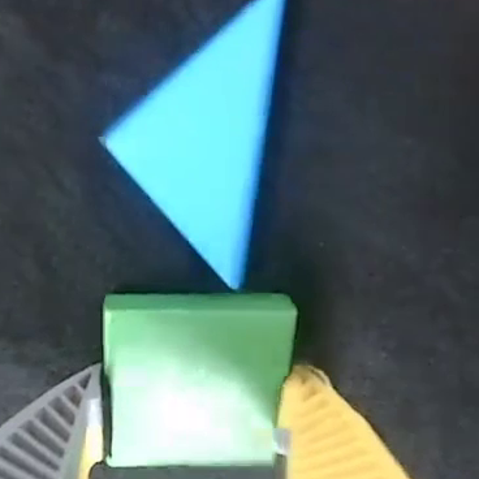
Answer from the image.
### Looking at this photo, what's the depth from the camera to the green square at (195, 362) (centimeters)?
~11.8 centimeters

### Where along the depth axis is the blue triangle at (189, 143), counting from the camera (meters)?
~0.111 meters

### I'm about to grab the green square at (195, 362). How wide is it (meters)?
~0.036 meters

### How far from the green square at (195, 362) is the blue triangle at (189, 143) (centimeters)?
~4.3 centimeters

